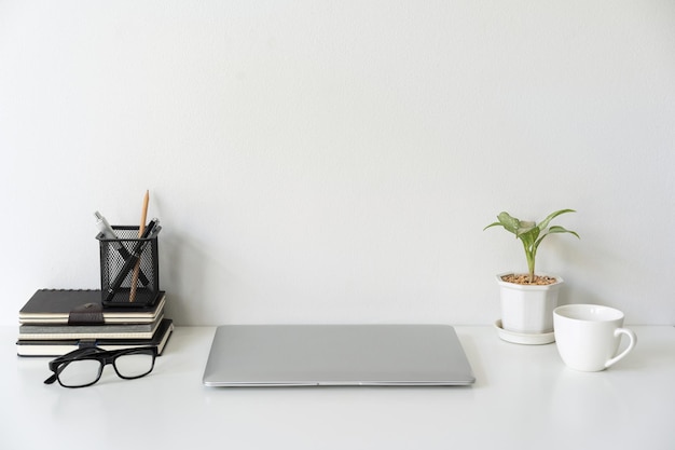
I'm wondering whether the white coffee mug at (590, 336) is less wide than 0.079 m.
no

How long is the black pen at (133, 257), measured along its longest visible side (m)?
Somewhere around 0.13 m.

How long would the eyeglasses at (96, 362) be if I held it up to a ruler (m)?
0.14 m, roughly.

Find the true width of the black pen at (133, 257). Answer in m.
Maybe 0.01 m.

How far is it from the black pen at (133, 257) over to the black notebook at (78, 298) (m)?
They're about 0.10 m apart.

